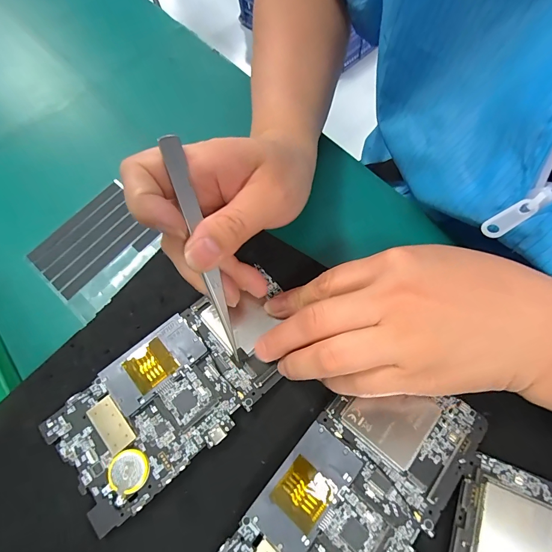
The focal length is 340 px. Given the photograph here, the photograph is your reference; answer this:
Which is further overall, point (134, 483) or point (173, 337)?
point (173, 337)

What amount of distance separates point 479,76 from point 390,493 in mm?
236

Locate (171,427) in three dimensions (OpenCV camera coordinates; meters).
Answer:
(-0.059, 0.085, 0.189)

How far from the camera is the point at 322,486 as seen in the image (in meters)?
0.173

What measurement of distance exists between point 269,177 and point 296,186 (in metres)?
0.021

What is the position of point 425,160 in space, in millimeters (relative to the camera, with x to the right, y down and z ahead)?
(105, -82, 238)

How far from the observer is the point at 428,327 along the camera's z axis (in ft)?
0.497

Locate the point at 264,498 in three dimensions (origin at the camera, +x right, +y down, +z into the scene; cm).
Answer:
(-0.6, 11.4, 17.2)

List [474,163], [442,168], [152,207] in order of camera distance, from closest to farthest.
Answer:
[152,207]
[474,163]
[442,168]

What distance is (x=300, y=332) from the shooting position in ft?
0.566

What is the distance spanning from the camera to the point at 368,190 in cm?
26.1

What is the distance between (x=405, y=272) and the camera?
0.521 ft

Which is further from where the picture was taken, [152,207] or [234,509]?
[234,509]

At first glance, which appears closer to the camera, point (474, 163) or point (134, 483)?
point (134, 483)

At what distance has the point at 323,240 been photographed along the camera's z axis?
24.3 centimetres

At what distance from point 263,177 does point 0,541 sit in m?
0.226

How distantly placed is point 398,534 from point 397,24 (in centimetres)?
28.8

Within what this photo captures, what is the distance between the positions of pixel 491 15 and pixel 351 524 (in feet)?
0.904

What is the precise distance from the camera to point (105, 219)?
277mm

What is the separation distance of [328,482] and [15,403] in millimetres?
185

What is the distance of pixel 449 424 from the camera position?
0.185 meters

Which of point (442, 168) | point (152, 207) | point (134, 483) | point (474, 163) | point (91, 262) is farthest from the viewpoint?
point (91, 262)

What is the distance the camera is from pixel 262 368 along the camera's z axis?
0.204 meters
